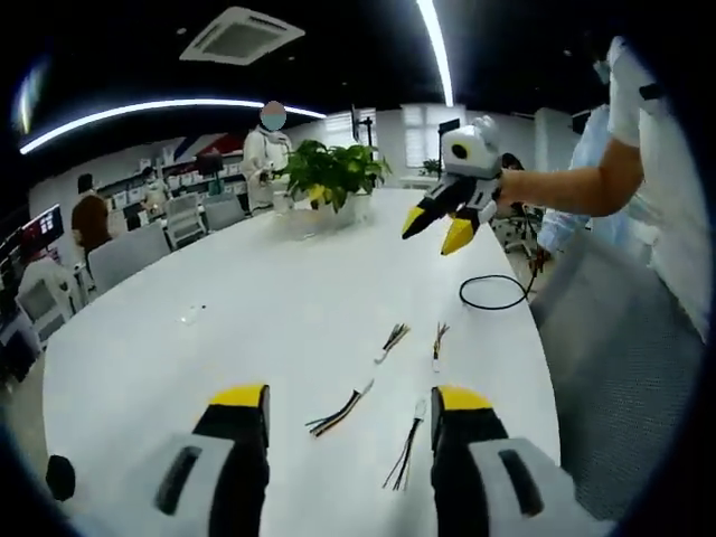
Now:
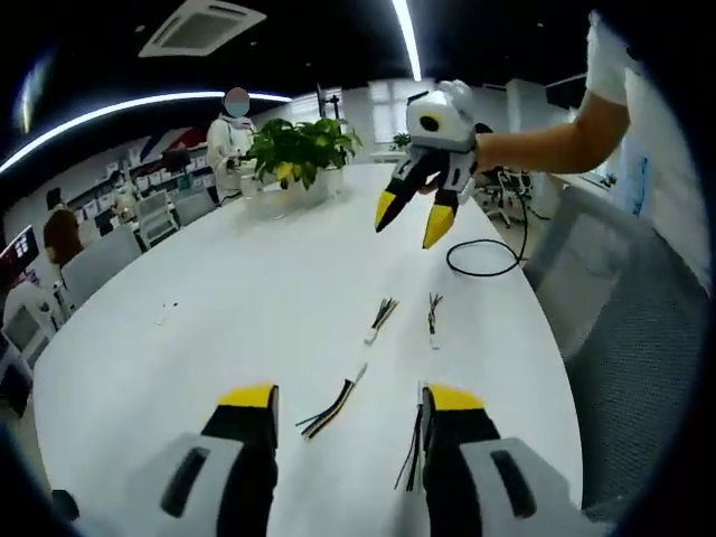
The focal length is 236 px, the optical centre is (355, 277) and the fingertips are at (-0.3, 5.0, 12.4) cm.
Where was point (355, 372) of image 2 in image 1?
[363, 385]
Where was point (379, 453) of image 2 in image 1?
[376, 457]
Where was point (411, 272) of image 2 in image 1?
[425, 300]
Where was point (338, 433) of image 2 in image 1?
[343, 436]
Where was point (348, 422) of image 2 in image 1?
[352, 427]
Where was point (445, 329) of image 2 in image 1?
[448, 356]
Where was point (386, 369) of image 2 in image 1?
[391, 386]
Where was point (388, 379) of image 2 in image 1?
[391, 395]
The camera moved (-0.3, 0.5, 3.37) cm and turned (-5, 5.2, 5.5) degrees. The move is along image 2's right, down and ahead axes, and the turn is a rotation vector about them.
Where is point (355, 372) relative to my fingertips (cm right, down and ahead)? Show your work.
Match in image 1: (363, 385)
Lens distortion: too large to triangulate
Depth by eye ≈ 21.5 cm
Right of the camera ≈ 0.0 cm
Down from the camera ≈ 9.2 cm
Offset = (right, down, depth) - fingertips = (0.0, 9.2, 21.5) - (-0.3, 5.0, 12.4) = (0.3, 4.2, 9.1) cm
Would the fingertips close on that exact spot? no
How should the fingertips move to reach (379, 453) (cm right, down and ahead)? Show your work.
Match in image 1: (376, 457)
Lens distortion: too large to triangulate
Depth by eye ≈ 14.3 cm
Right of the camera ≈ 1.9 cm
Down from the camera ≈ 13.5 cm
Offset = (right, down, depth) - fingertips = (1.9, 13.5, 14.3) - (-0.3, 5.0, 12.4) = (2.2, 8.5, 1.9) cm
Would the fingertips close on that exact spot? no
